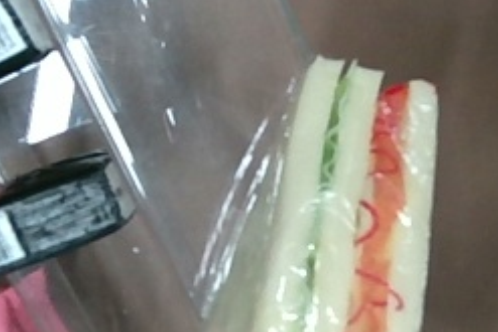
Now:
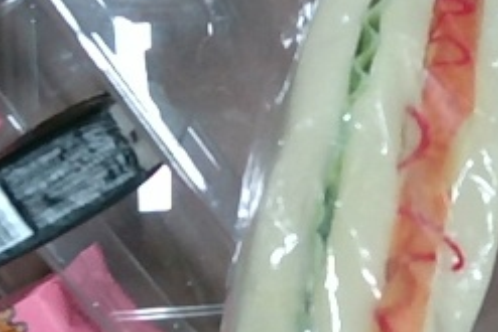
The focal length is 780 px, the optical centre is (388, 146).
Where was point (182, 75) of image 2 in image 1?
[168, 154]
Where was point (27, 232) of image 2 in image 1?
[20, 254]
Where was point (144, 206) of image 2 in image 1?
hidden
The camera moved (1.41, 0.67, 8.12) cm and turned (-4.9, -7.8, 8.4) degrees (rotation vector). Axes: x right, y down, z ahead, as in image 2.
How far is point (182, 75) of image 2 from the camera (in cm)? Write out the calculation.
In image 1: (168, 154)
Lens distortion: small
Without the rotation = (168, 154) rotated by (4.9, 7.8, -8.4) degrees = (277, 112)
Shift in x = 277 − 182 = 95 px
Pixels from centre = 277 − 388 = -111 px
Depth = (focal length × move right − pixels from centre × move ahead) ÷ shift = (780 × 1.41 − (-111) × 8.12) ÷ 95 = (1099.8 − (-901.32)) ÷ 95 = 2001.12 ÷ 95 = 21.1 cm
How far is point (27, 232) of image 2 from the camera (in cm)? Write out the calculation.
In image 1: (20, 254)
Lens distortion: small
Without the rotation = (20, 254) rotated by (4.9, 7.8, -8.4) degrees = (159, 225)
Shift in x = 159 − 27 = 132 px
Pixels from centre = 159 − 388 = -229 px
Depth = (focal length × move right − pixels from centre × move ahead) ÷ shift = (780 × 1.41 − (-229) × 8.12) ÷ 132 = (1099.8 − (-1859.48)) ÷ 132 = 2959.28 ÷ 132 = 22.4 cm
